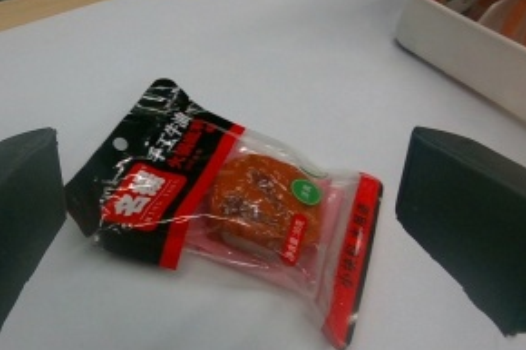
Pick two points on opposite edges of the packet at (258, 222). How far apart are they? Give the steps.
Real size: about 15.2 cm
Edge pixels: (101, 147), (364, 273)
Size in the image = sqrt((364 - 101)^2 + (273 - 147)^2) = 292 px
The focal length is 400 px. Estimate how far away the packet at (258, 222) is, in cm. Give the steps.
Distance = focal length * real size / size in the image = 400 * 15.2 / 292 = 20.8 cm
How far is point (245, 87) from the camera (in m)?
0.292
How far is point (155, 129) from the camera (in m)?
0.238
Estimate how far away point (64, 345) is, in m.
0.168
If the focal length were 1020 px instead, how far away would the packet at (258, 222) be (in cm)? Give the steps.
Distance = focal length * real size / size in the image = 1020 * 15.2 / 292 = 53.1 cm
